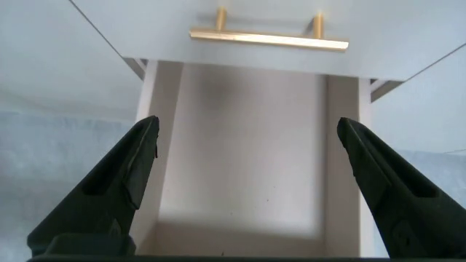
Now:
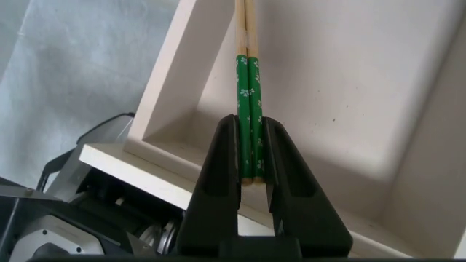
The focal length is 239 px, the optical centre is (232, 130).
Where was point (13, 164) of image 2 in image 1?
out of view
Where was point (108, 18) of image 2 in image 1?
[56, 136]
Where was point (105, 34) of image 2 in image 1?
[56, 151]
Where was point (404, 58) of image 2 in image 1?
[301, 143]
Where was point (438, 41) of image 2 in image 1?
[318, 127]
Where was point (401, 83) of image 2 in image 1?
[305, 161]
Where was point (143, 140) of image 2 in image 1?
out of view
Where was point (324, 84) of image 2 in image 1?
[252, 174]
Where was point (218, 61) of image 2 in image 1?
[167, 176]
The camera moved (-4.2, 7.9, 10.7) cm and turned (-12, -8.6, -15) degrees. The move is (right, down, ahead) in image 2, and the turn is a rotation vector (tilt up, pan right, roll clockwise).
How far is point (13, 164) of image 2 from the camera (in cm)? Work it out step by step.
Match in image 1: out of view, so can't triangulate
Depth ~ 92.5 cm
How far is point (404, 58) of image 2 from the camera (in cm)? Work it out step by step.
Match in image 1: (301, 143)
Lens distortion: small
Without the rotation = (301, 143) rotated by (12, 8.6, 15) degrees = (342, 116)
Parallax in x = 342 - 404 = -62 px
Pixels from centre = 342 - 232 = 110 px
Depth = (focal length * move right - pixels from centre * move ahead) / parallax = (239 * (-4.2) - 110 * 10.7) / (-62) = (-1003.8 - 1177) / (-62) = -2180.8 / (-62) = 35.2 cm
